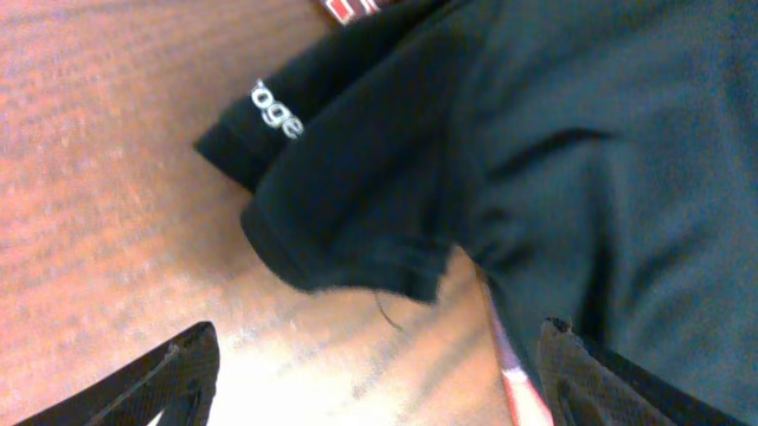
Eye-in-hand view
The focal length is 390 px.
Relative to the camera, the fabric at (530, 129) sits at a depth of 16.3 cm.
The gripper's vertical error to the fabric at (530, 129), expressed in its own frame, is 3.5 cm up.
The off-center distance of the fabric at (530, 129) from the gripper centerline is 6.5 cm to the right.
